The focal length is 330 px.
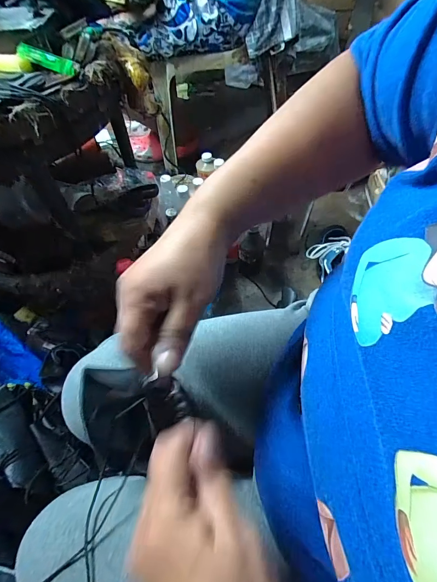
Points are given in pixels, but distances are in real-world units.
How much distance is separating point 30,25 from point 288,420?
579 mm

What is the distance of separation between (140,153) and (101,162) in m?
0.542

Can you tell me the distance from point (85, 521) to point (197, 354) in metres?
0.164

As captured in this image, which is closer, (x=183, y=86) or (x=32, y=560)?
(x=32, y=560)

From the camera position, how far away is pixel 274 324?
35.1 centimetres

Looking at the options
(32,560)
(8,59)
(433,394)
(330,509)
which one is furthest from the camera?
(8,59)

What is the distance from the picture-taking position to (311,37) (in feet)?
4.378

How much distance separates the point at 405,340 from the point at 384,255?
0.044 metres

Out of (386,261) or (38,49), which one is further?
(38,49)

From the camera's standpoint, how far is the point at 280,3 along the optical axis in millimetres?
769

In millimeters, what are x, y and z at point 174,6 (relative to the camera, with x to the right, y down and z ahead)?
(-103, -667, 752)

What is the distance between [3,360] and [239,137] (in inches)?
44.82

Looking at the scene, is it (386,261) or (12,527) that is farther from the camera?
(12,527)

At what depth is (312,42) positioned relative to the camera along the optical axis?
1.339 metres

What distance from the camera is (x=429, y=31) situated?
189 mm

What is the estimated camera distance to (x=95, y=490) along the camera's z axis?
29.8 centimetres

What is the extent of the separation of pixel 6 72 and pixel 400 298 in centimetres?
53.0

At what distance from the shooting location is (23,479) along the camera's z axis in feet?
1.819

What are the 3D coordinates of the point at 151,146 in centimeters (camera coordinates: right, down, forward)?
(-24.5, -53.0, 118.6)

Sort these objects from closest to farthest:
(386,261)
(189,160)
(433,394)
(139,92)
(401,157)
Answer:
(433,394) < (386,261) < (401,157) < (139,92) < (189,160)

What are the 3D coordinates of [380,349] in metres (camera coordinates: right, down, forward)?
(0.077, 0.028, 0.155)

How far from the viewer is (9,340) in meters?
0.695

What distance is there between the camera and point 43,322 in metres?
0.780
